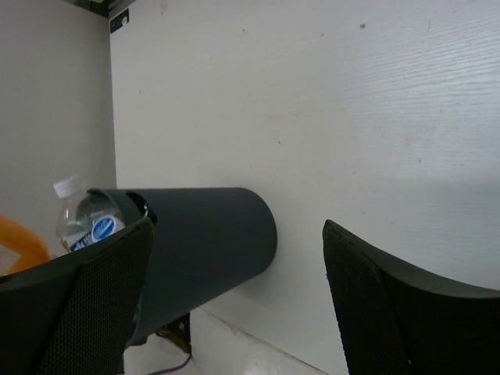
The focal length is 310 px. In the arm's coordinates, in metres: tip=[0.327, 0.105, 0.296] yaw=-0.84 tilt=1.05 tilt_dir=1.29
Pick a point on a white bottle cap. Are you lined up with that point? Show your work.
White bottle cap: pixel (65, 187)
Going straight down, the gripper lands at: (407, 197)
Error right in the picture ≈ -0.282 m
Error up in the picture ≈ 0.008 m
Picture right, in the arm's axes = (cos(yaw), sin(yaw)) = (cos(-0.84), sin(-0.84)) = (0.667, -0.745)
Picture up, in the arm's axes = (-sin(yaw), cos(yaw)) = (0.745, 0.667)
Move = error right * picture right + error up * picture up = -0.282 * (0.667, -0.745) + 0.008 * (0.745, 0.667) = (-0.182, 0.215) m
New position = tip + move = (0.327, 0.105) + (-0.182, 0.215) = (0.145, 0.320) m
Distance to move = sqrt((-0.182)^2 + 0.215^2) = 0.282 m
Lined up (within 0.02 m)? 0.282 >= 0.02, so no
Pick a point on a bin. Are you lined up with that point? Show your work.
Bin: pixel (216, 238)
Going straight down, the gripper lands at: (407, 197)
Error right in the picture ≈ -0.183 m
Error up in the picture ≈ -0.056 m
Picture right, in the arm's axes = (cos(yaw), sin(yaw)) = (cos(-0.84), sin(-0.84)) = (0.667, -0.745)
Picture up, in the arm's axes = (-sin(yaw), cos(yaw)) = (0.745, 0.667)
Move = error right * picture right + error up * picture up = -0.183 * (0.667, -0.745) + (-0.056) * (0.745, 0.667) = (-0.164, 0.099) m
New position = tip + move = (0.327, 0.105) + (-0.164, 0.099) = (0.163, 0.204) m
Distance to move = sqrt((-0.164)^2 + 0.099^2) = 0.192 m
Lined up (within 0.02 m)? 0.192 >= 0.02, so no
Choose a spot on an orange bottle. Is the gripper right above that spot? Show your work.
Orange bottle: pixel (18, 238)
Going straight down, the gripper lands at: (407, 197)
Error right in the picture ≈ -0.355 m
Error up in the picture ≈ -0.057 m
Picture right, in the arm's axes = (cos(yaw), sin(yaw)) = (cos(-0.84), sin(-0.84)) = (0.667, -0.745)
Picture up, in the arm's axes = (-sin(yaw), cos(yaw)) = (0.745, 0.667)
Move = error right * picture right + error up * picture up = -0.355 * (0.667, -0.745) + (-0.057) * (0.745, 0.667) = (-0.279, 0.226) m
New position = tip + move = (0.327, 0.105) + (-0.279, 0.226) = (0.048, 0.331) m
Distance to move = sqrt((-0.279)^2 + 0.226^2) = 0.359 m
Lined up (within 0.02 m)? 0.359 >= 0.02, so no
